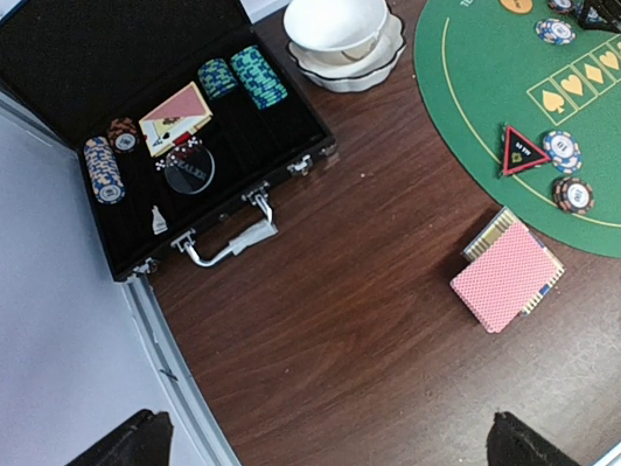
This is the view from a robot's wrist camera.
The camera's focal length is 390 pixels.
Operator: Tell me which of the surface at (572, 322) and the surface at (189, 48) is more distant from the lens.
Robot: the surface at (189, 48)
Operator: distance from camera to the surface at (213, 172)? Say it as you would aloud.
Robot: forty-four centimetres
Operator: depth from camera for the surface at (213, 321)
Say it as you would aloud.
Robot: forty-two centimetres
